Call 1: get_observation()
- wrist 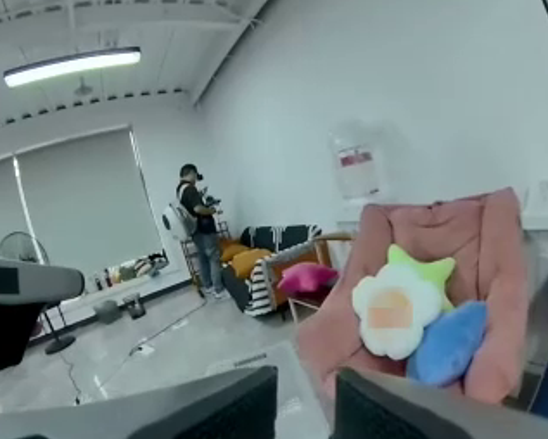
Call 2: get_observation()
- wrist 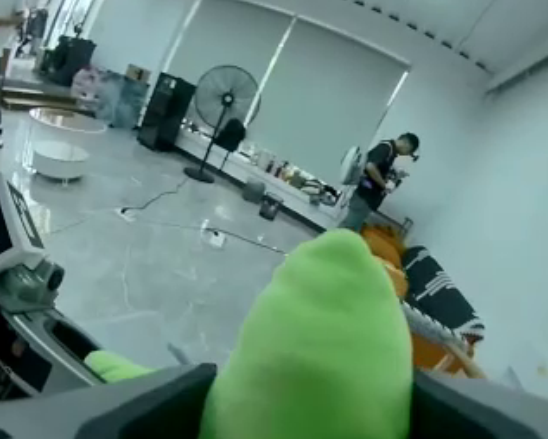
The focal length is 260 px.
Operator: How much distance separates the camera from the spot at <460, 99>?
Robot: Roughly 2.59m from the viewpoint.
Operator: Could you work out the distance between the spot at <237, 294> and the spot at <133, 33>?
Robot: Best guess: 4.88m.
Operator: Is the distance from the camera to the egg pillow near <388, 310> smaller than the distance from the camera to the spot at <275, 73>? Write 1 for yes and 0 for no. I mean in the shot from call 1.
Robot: 1
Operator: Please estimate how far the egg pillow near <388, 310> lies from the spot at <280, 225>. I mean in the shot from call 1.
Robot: roughly 2.13m
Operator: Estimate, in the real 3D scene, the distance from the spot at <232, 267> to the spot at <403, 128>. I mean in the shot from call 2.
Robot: About 2.59m apart.
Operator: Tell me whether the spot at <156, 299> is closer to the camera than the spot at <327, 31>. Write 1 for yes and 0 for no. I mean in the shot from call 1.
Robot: 0
